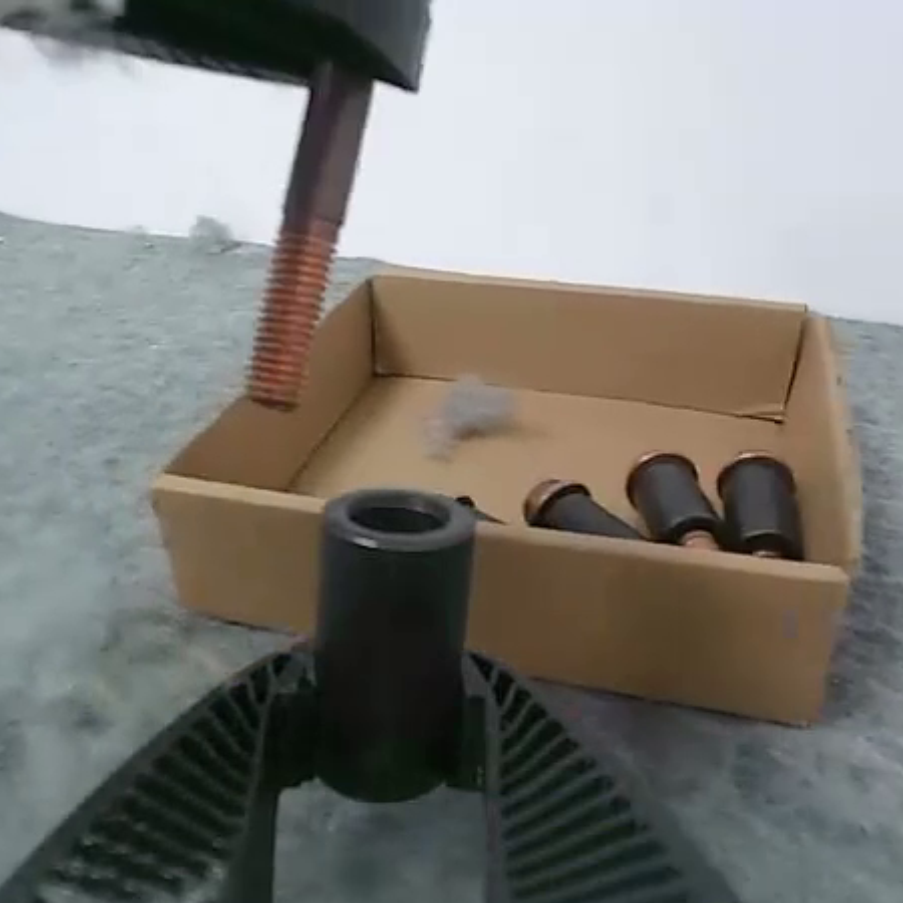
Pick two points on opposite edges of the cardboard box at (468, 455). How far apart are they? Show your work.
Actual size: about 16.6 cm
Endpoints: (226, 413), (858, 525)
Size in pixels = sqrt((858 - 226)^2 + (525 - 413)^2) = 642 px
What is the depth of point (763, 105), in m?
0.378
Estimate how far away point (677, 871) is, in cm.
8.2
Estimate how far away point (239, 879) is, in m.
0.082
